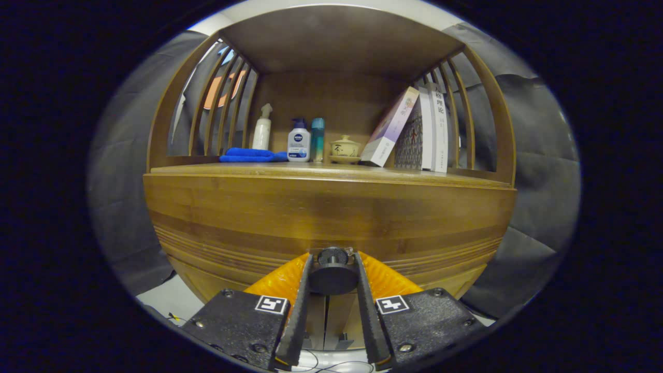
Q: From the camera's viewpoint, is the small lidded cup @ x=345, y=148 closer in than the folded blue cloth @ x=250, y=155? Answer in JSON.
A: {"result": false}
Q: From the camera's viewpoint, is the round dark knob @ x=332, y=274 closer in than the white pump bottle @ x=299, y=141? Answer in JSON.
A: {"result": true}
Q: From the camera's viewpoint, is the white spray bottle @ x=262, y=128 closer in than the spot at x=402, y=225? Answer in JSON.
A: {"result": false}
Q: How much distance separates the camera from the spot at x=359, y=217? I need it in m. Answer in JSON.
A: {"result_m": 0.135}
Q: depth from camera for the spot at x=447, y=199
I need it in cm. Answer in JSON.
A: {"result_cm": 13.5}
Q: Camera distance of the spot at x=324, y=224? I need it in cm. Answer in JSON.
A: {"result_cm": 13.5}
